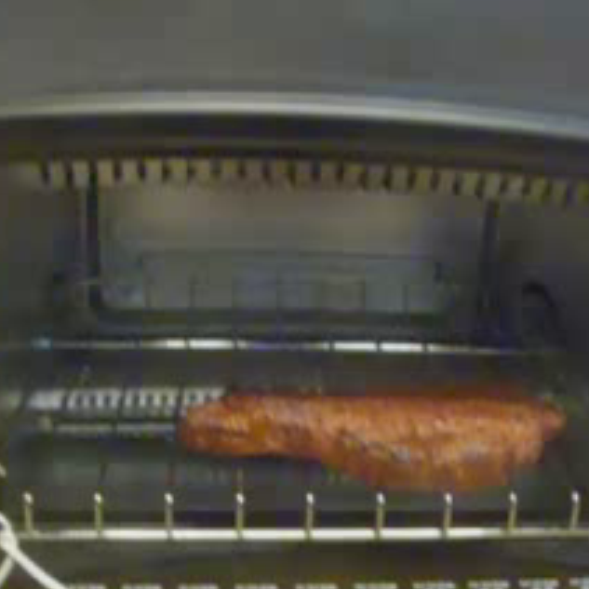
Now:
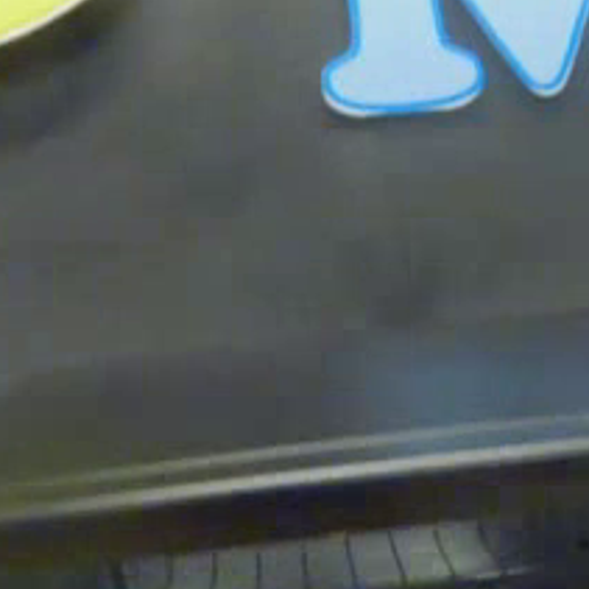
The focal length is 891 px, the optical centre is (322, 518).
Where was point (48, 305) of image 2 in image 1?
[60, 48]
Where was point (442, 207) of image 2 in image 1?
[445, 14]
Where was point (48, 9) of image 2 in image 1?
out of view
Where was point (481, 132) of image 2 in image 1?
out of view
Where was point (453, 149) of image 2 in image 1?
out of view
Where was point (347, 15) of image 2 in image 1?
out of view
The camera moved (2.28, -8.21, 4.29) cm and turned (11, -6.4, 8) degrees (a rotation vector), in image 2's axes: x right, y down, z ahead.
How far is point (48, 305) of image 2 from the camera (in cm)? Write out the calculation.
Match in image 1: (60, 48)
Lens distortion: too large to triangulate
Depth ≈ 59.9 cm
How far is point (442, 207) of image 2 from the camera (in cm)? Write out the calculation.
Match in image 1: (445, 14)
Lens distortion: too large to triangulate
Depth ≈ 59.9 cm
